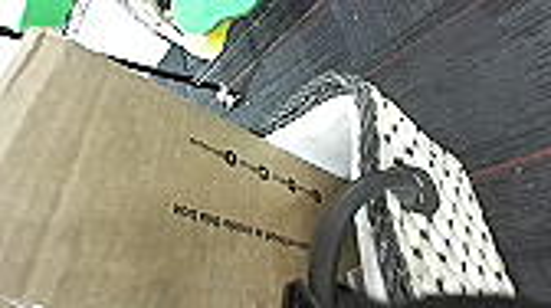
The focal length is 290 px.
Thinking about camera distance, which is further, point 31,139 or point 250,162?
point 250,162

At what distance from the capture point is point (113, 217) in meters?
0.13

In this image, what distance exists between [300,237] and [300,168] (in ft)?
0.18

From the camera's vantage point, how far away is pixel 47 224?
11.2 centimetres

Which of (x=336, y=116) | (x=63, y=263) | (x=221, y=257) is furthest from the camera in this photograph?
(x=336, y=116)

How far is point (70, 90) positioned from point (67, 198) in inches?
2.10

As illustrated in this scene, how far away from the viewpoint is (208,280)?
14.4 cm

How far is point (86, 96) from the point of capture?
141 mm

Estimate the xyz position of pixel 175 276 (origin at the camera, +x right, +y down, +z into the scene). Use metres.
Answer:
(-0.043, 0.057, 0.134)

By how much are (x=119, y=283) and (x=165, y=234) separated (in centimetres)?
2.8

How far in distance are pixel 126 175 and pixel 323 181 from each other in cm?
14.9

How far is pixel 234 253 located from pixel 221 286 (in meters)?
0.02

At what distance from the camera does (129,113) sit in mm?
152

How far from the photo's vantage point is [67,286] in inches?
4.28

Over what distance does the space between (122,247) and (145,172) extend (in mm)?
38

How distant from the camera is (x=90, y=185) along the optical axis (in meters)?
0.13

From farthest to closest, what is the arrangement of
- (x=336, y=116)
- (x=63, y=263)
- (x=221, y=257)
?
(x=336, y=116)
(x=221, y=257)
(x=63, y=263)

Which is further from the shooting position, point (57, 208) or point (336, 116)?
point (336, 116)

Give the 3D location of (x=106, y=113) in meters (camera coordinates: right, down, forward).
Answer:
(-0.081, -0.022, 0.144)

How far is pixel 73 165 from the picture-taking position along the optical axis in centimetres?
12.6

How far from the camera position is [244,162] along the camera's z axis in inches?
7.45

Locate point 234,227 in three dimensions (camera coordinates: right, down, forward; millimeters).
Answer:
(-19, 41, 165)

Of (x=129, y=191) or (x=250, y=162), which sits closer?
(x=129, y=191)
